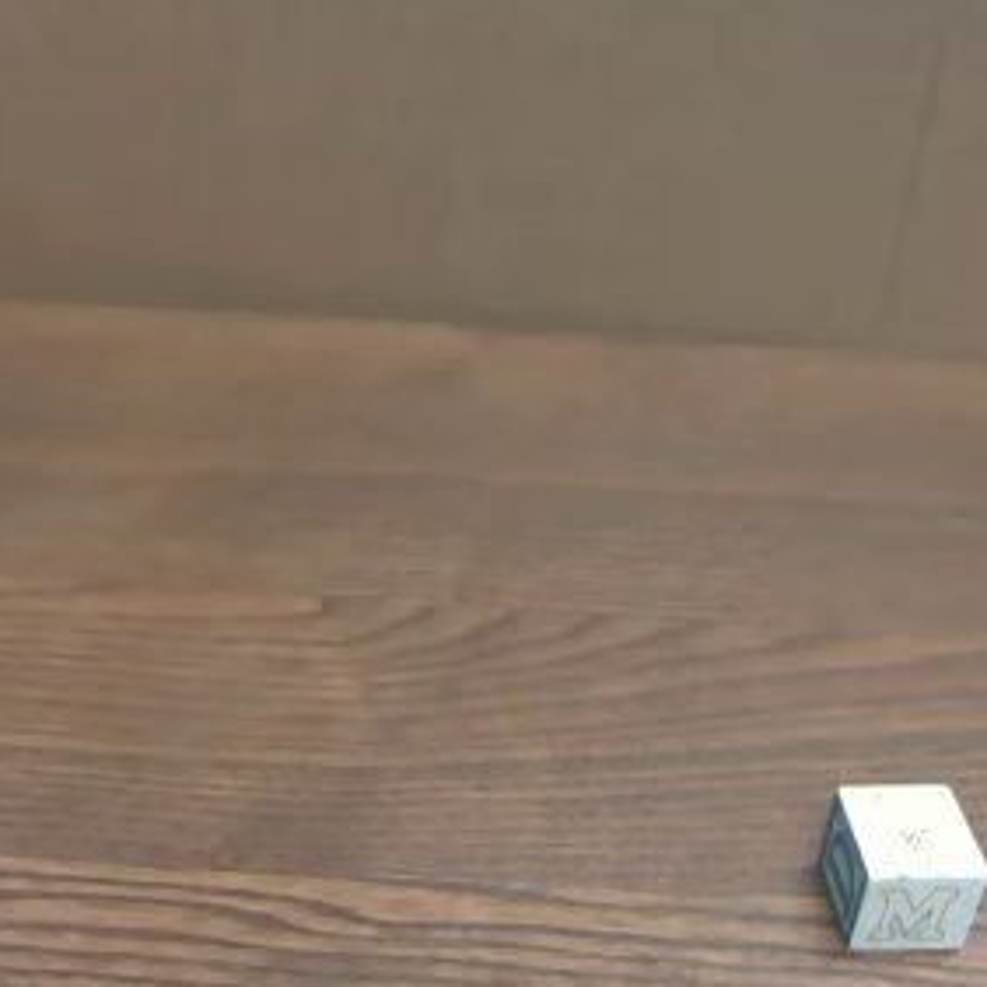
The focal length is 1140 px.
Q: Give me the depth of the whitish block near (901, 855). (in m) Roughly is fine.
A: Estimated at 0.28 metres.
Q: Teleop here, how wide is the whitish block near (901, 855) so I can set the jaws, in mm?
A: 42 millimetres, roughly.
